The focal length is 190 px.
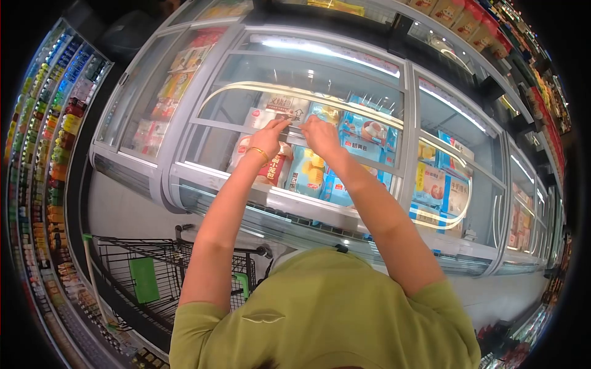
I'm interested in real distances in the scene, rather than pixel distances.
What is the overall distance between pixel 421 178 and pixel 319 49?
76.4 centimetres

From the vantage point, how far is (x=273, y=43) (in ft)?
1.988

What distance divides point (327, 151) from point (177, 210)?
604 millimetres

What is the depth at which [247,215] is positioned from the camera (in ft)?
2.115

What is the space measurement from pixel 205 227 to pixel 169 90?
1.331 metres

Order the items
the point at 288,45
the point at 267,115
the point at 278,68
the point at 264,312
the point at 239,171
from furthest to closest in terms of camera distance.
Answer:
the point at 278,68 → the point at 267,115 → the point at 288,45 → the point at 239,171 → the point at 264,312

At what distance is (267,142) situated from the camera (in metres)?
0.414

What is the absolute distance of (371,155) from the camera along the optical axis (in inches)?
31.45

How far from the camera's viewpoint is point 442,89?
54.9 cm

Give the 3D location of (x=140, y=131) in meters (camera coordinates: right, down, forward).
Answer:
(-1.066, -0.398, 0.947)

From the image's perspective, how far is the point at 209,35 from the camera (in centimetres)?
113.1

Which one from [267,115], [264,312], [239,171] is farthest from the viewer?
[267,115]

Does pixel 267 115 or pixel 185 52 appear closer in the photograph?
pixel 267 115

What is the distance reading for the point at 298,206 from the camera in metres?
0.491

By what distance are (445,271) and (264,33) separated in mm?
1329

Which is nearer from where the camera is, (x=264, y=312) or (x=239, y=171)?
(x=264, y=312)

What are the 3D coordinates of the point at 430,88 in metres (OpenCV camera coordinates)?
(0.595, -0.432, 0.566)

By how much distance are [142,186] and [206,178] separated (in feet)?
1.201

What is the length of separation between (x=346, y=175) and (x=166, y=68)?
5.294ft

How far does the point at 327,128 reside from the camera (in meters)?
0.406

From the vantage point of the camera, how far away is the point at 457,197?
2.521 ft

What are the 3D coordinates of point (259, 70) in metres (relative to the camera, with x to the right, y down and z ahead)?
(-0.171, -0.605, 0.824)
